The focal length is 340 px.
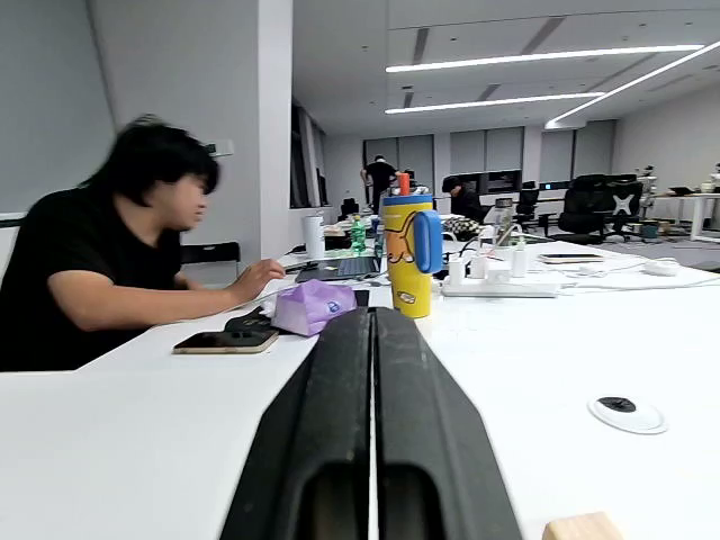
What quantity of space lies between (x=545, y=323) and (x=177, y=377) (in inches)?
20.65

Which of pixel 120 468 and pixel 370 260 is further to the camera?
pixel 370 260

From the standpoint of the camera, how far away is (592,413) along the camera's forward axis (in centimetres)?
30.3

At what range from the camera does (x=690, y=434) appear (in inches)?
10.48

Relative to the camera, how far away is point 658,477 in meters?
0.231

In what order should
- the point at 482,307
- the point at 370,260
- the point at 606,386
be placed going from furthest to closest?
the point at 370,260 → the point at 482,307 → the point at 606,386

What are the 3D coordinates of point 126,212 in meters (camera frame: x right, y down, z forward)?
(-0.530, -0.181, 0.752)

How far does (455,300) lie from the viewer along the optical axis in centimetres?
66.9

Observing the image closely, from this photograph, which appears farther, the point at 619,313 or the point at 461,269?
the point at 461,269

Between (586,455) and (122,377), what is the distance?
0.520m

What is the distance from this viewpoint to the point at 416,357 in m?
0.069

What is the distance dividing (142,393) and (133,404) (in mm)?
23

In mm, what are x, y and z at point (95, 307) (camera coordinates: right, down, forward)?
(-475, 23, 596)

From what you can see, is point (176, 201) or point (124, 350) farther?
point (176, 201)

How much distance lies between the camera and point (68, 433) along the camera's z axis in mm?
331

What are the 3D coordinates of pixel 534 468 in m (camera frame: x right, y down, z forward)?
(0.121, 0.126, 0.248)

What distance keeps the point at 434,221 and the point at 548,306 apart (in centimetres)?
26.1

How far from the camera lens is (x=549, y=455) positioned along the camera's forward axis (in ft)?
0.856

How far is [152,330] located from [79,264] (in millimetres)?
180

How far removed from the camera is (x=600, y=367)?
38.2cm

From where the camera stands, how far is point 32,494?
0.255 meters

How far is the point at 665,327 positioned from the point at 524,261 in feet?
0.882

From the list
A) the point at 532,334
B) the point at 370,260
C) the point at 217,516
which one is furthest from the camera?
the point at 370,260
